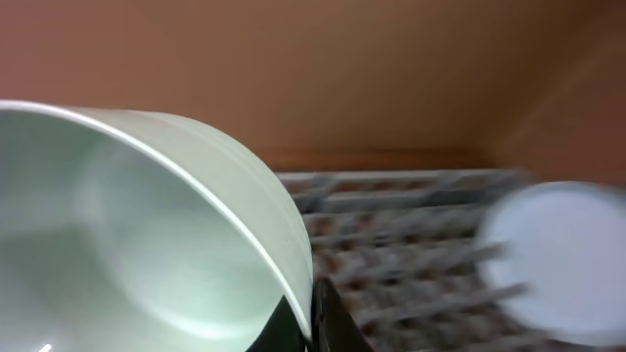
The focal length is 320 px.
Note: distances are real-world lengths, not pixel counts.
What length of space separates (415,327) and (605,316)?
0.199 m

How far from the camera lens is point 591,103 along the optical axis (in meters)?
0.498

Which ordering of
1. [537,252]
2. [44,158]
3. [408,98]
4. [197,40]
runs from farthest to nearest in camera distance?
[408,98] → [537,252] → [197,40] → [44,158]

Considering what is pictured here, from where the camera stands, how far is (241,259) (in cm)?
12.5

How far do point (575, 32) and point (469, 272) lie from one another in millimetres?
382

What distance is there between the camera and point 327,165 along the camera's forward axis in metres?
0.539

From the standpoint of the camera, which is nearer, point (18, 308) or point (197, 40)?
point (18, 308)

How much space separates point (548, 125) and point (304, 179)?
46.9cm

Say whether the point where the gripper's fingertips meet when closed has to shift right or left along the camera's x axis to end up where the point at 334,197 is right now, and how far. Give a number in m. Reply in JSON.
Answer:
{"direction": "right", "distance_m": 0.032}

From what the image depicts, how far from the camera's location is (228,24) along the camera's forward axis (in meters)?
0.337

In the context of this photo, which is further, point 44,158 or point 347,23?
point 347,23

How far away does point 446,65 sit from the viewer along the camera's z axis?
443 mm

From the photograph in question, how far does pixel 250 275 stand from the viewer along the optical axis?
0.125 meters

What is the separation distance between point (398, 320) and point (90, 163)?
1.267 feet

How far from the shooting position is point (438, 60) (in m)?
0.434

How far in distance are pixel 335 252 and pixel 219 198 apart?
0.374m

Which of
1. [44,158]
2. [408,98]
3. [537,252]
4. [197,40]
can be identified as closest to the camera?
[44,158]

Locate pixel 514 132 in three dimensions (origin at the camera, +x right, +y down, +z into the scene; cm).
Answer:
(39.7, -8.3, 60.9)

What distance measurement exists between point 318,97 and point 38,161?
0.374 m

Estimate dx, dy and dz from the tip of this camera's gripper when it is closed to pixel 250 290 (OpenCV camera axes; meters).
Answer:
(-0.023, 0.011, 0.031)

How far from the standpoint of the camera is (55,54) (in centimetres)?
32.7

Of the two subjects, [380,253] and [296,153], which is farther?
[296,153]

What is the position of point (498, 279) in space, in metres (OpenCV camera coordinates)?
(0.248, 0.137, 0.415)

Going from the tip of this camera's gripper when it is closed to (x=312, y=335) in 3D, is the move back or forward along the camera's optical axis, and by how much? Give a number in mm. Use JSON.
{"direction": "back", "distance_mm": 28}

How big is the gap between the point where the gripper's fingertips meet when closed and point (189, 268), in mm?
60

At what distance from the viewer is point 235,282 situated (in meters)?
0.127

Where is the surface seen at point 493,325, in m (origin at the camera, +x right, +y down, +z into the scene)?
(0.236, 0.193, 0.404)
